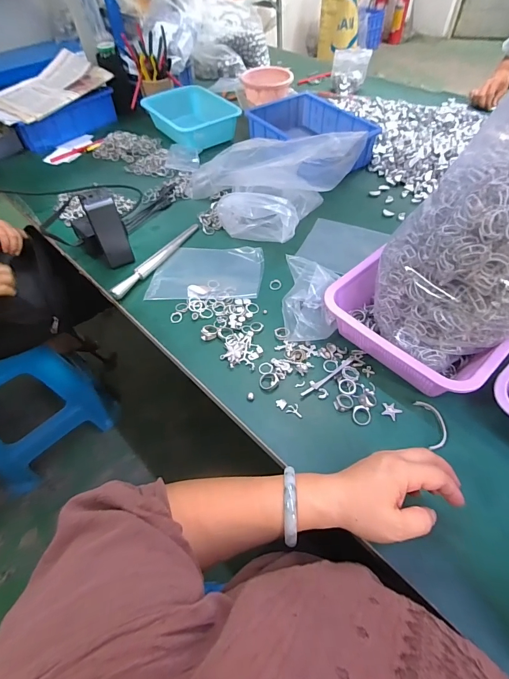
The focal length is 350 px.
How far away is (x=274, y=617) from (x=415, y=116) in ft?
3.734

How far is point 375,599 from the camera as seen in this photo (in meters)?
0.241

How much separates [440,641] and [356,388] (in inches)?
11.33

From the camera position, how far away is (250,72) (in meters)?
1.004

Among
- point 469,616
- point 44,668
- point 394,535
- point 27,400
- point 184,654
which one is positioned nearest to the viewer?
point 44,668

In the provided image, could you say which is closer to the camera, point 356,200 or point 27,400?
point 356,200

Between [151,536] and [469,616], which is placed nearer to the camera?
[151,536]

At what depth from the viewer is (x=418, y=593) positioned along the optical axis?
0.348 metres

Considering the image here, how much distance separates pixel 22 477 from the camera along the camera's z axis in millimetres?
1086

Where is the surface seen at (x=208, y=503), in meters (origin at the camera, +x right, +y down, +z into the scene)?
(-0.042, 0.149, 0.318)

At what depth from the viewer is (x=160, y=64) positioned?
1.007 m

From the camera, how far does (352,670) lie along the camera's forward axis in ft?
0.603

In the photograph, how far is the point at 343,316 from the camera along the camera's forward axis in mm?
472

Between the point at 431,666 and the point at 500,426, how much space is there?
0.329 meters

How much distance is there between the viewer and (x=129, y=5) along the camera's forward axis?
2.023 m

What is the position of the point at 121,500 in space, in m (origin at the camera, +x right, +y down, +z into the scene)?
(-0.109, 0.132, 0.286)

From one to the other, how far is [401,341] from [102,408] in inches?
42.10

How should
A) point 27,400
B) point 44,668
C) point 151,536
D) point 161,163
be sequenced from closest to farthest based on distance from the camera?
point 44,668
point 151,536
point 161,163
point 27,400

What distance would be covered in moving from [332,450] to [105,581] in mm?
299

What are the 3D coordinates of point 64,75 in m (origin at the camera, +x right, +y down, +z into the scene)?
(-0.557, -0.777, 1.027)

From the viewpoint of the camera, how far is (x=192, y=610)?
0.183 meters

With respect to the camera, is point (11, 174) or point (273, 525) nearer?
point (273, 525)

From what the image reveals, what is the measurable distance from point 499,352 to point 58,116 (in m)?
1.166
